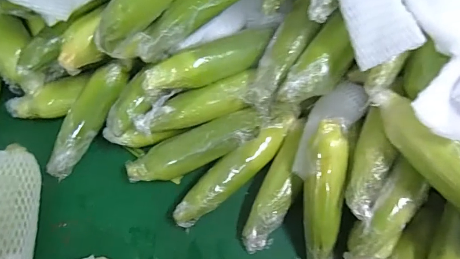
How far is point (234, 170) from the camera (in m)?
0.535
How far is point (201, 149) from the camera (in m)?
0.531
